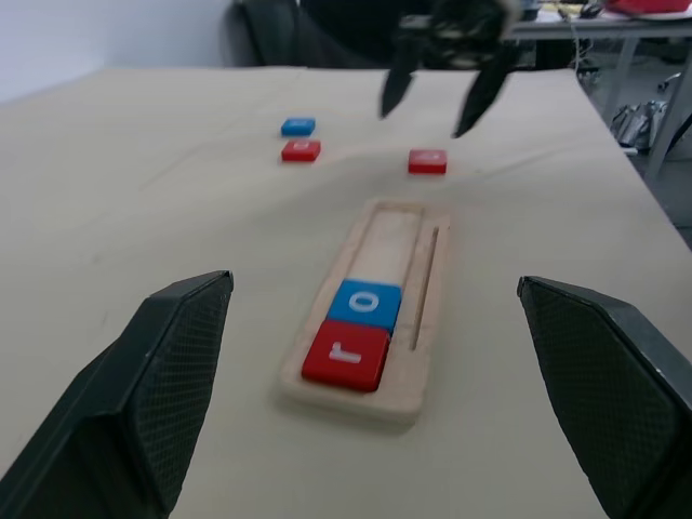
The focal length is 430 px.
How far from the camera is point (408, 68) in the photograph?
0.341 m

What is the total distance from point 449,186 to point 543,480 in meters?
0.232

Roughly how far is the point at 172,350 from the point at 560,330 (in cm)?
7.2

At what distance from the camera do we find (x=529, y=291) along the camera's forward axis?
9.9 cm

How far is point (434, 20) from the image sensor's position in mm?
289

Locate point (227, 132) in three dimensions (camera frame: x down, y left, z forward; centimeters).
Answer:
(-13.9, 12.5, 45.4)

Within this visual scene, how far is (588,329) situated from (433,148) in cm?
32.7

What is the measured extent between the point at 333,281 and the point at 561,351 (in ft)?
0.476

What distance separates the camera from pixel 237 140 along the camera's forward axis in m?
0.433

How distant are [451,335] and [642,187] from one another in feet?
0.747

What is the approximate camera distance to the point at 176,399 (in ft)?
0.225

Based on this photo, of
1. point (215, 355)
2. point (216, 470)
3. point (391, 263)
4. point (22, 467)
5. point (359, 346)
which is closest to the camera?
point (22, 467)

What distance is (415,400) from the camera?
0.519ft

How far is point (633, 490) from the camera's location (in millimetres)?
64

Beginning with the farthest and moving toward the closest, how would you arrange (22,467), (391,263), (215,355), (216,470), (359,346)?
1. (391,263)
2. (359,346)
3. (216,470)
4. (215,355)
5. (22,467)

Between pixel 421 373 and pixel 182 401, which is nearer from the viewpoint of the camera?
pixel 182 401

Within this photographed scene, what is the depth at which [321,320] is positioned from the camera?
0.195 m

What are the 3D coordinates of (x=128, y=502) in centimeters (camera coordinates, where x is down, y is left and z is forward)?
(3.4, 3.1, 6.0)

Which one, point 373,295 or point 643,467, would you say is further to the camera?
point 373,295

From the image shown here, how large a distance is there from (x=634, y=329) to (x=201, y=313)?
75 mm

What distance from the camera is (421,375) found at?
0.549 ft

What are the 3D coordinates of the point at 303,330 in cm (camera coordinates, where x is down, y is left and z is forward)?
(3.0, 1.9, 19.0)

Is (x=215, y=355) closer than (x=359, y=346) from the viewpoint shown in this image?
Yes
